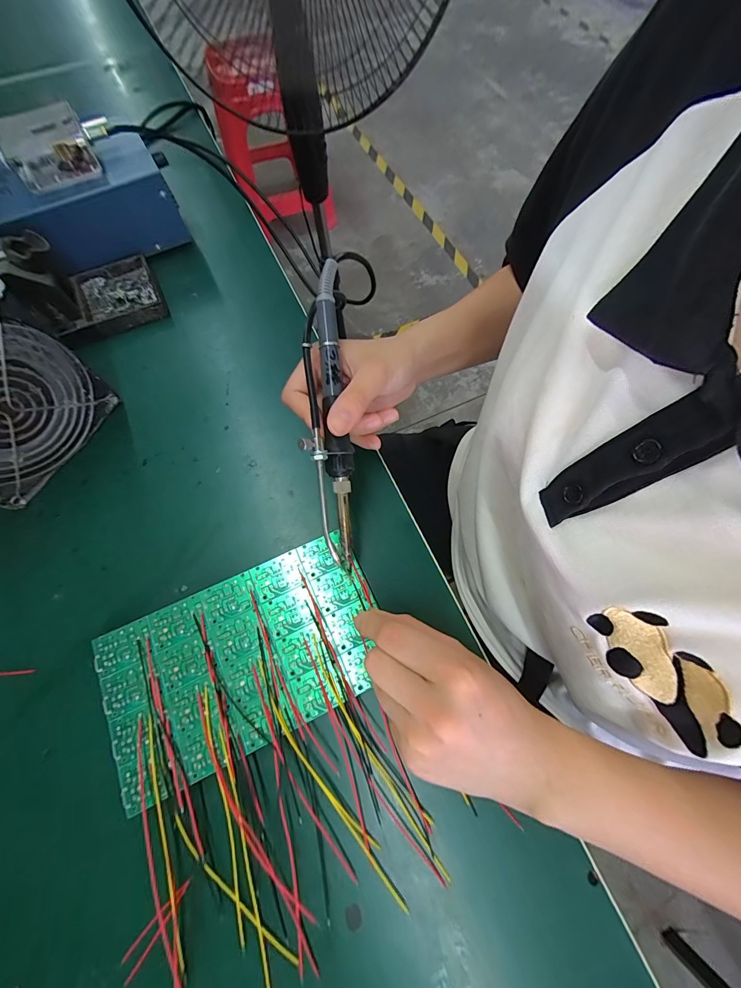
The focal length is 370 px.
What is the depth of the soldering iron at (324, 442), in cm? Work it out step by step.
Edge pixels: (322, 270), (350, 569)
Physical size across the line of sight ~ 19.8 cm
Size in pixels = sqrt((350 - 322)**2 + (569 - 270)**2) = 300 px
Distance = focal length * physical size / size in pixels = 370 * 19.8 / 300 = 24.4 cm
